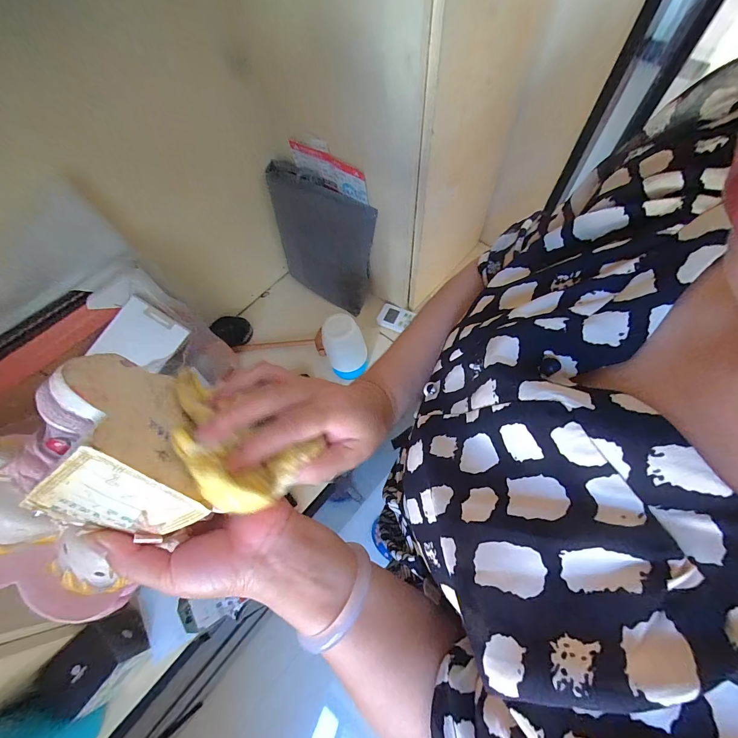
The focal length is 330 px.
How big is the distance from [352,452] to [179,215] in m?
0.760

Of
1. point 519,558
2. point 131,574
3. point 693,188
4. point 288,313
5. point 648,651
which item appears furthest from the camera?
point 288,313

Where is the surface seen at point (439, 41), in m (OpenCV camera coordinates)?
(0.077, -0.356, 0.364)

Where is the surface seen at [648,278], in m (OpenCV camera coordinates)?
(0.137, -0.044, 0.164)

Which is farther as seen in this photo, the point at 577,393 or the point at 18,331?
the point at 18,331

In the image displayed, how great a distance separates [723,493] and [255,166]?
0.764 m

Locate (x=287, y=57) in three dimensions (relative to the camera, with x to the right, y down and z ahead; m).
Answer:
(-0.092, -0.351, 0.378)

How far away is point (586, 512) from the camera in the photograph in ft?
0.448

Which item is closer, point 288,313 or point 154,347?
point 154,347

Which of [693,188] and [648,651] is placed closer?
[648,651]

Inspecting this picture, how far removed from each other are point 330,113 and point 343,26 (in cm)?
19.5

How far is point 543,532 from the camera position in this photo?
14.1 cm

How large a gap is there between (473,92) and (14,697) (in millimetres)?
1001

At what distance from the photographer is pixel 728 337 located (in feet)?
0.417

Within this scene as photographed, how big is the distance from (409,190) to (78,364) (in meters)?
0.490

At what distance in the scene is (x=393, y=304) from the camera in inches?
29.97

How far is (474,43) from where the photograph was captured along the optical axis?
41.5 centimetres

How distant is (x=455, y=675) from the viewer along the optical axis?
0.199 m

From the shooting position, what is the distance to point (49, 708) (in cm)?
44.4

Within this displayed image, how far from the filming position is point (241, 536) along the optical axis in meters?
0.217

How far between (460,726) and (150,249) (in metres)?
0.970

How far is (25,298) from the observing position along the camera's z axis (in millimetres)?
448

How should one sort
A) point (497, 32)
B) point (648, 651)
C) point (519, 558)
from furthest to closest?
point (497, 32) → point (519, 558) → point (648, 651)
